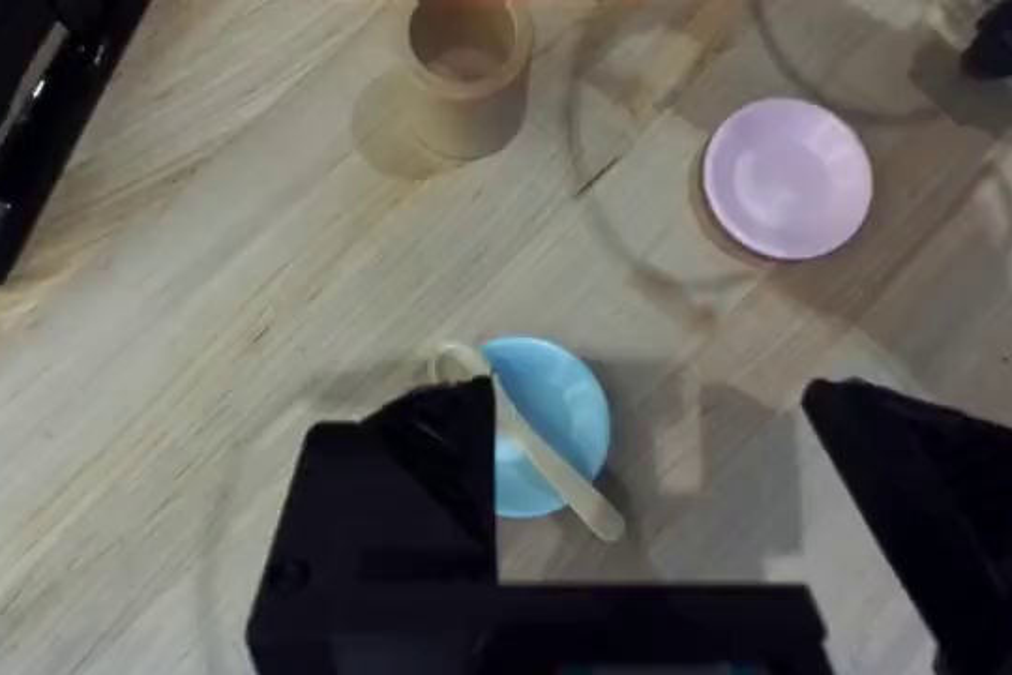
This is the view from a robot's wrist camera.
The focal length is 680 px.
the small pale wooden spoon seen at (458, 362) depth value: 29.6 cm
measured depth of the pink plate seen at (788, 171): 32.8 cm
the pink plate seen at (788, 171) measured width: 7.9 cm
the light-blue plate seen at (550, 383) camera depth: 30.6 cm
